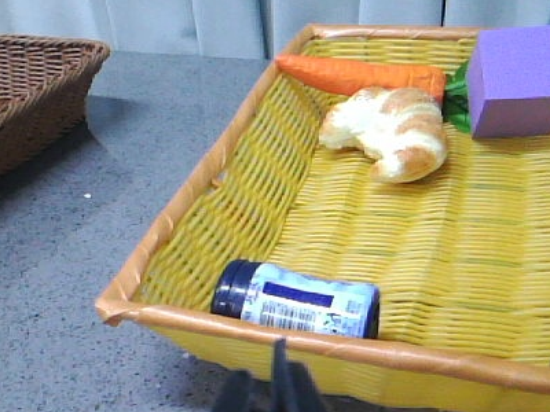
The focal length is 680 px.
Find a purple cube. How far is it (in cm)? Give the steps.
Location: (521, 91)
Edge pixels: (516, 27), (523, 135)
Span in the image = √((523 - 516)² + (135 - 27)²) = 108 px
Real span ≈ 8.0 cm
Distance from the camera = focal length · real span / span in the image = 680 · 8.0 / 108 = 50.4 cm
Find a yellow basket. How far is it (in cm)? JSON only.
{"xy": [481, 250], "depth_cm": 42.3}
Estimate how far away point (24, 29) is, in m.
0.891
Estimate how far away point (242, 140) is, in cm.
46.9
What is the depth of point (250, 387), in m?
0.103
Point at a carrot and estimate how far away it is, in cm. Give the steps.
Location: (332, 74)
Edge pixels: (284, 71), (444, 84)
Span in the image = √((444 - 284)² + (84 - 71)²) = 161 px
Real span ≈ 12.8 cm
Distance from the camera = focal length · real span / span in the image = 680 · 12.8 / 161 = 54.1 cm
